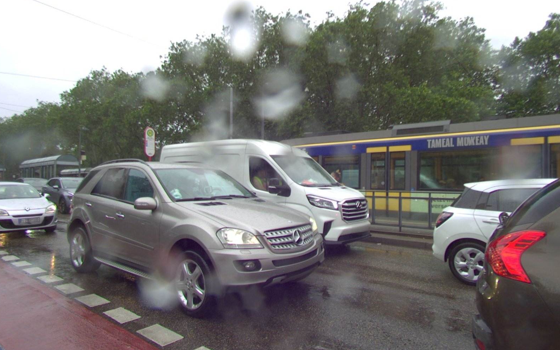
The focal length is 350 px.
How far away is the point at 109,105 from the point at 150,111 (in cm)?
1425

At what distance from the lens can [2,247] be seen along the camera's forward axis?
25.6 ft

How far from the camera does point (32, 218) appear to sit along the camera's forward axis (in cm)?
907

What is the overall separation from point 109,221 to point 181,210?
60.4 inches

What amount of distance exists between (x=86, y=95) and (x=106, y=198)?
66.0m

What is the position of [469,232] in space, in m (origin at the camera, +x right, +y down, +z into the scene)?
(2.63, 0.77, 4.99)

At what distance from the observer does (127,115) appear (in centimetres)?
5485

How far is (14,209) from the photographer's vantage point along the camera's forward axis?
29.3ft

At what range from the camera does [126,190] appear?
4842 millimetres

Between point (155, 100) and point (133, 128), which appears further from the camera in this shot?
point (133, 128)

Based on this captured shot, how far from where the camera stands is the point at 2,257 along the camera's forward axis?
8.60 meters

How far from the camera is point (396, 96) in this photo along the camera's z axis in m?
33.1

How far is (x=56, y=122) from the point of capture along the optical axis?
197 ft

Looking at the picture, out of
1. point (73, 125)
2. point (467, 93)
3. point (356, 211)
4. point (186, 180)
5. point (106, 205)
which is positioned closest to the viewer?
point (106, 205)

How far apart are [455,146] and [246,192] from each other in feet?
25.6

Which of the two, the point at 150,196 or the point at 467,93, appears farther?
the point at 467,93

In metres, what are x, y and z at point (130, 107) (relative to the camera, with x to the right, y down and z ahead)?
(-22.30, -9.75, 51.45)

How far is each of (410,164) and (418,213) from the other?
1.54m

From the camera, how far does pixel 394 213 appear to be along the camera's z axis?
464 inches

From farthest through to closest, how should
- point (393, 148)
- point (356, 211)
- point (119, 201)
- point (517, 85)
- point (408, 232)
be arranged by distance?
1. point (517, 85)
2. point (393, 148)
3. point (408, 232)
4. point (356, 211)
5. point (119, 201)

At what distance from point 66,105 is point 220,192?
79124 mm

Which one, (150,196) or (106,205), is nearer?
(150,196)

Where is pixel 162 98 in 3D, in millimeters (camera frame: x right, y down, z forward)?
(-15259, -9607, 45094)
